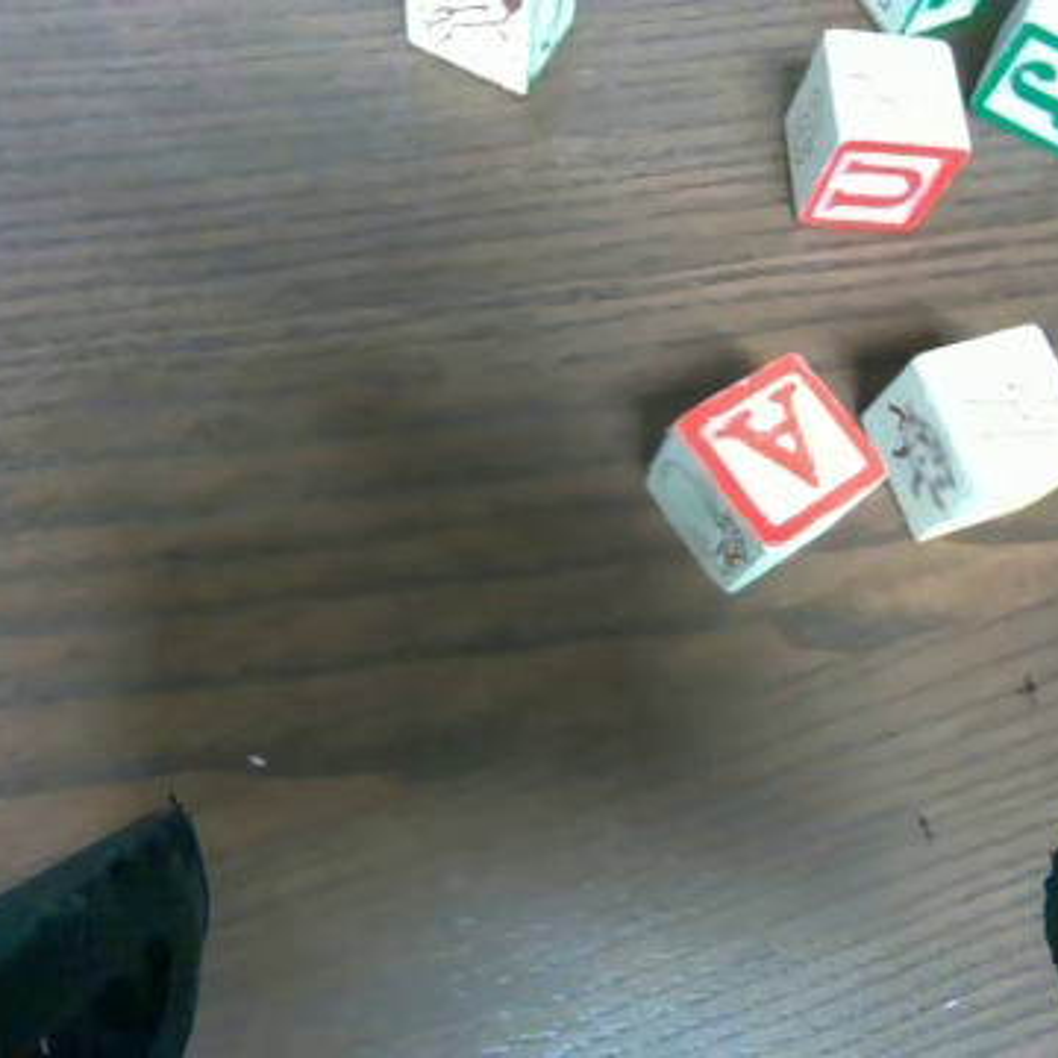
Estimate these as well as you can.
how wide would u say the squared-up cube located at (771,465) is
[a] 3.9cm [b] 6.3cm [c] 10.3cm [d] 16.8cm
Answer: [a] 3.9cm
